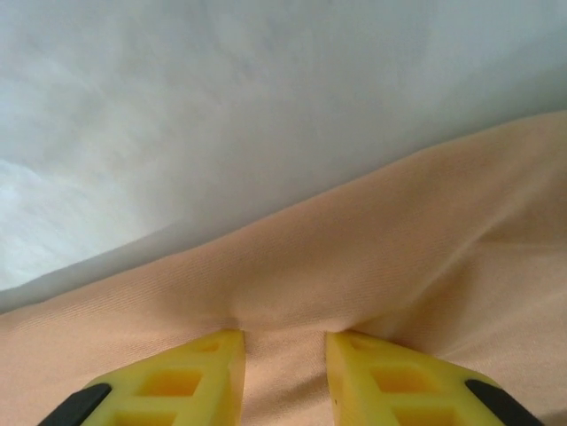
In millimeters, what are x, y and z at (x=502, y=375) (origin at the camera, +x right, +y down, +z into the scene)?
(62, 45, 96)

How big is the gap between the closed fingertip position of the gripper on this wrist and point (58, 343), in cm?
6.2

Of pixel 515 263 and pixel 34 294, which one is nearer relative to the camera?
pixel 515 263

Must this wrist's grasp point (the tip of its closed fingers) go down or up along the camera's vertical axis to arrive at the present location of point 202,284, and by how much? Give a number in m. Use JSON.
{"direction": "up", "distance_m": 0.019}

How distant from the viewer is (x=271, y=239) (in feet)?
0.25

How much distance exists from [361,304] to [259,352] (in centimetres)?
3.2

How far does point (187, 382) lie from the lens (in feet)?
0.23

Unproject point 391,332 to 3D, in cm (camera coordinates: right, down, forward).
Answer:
(2.7, 2.9, 8.5)

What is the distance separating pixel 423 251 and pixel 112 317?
7.6 cm

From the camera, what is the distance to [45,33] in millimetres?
62

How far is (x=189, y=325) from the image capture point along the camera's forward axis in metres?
0.09

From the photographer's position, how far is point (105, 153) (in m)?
0.07

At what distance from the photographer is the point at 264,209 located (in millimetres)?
75

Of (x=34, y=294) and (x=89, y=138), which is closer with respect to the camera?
(x=89, y=138)

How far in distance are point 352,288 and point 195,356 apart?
0.04 m

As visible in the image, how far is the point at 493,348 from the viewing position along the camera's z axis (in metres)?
0.09

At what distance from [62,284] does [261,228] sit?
0.205ft

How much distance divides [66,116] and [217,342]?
5.8 cm

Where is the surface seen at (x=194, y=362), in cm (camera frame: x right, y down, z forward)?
(-1.8, 3.1, 7.2)

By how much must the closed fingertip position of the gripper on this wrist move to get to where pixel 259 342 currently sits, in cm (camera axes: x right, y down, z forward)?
(-0.7, -0.2, -0.3)

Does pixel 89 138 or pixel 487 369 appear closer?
pixel 89 138

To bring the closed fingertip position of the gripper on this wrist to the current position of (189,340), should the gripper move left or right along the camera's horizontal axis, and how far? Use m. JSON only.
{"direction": "left", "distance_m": 0.025}

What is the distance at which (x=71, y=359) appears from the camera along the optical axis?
9.8 centimetres

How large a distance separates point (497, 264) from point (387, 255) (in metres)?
0.02

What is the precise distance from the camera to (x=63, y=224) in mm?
85
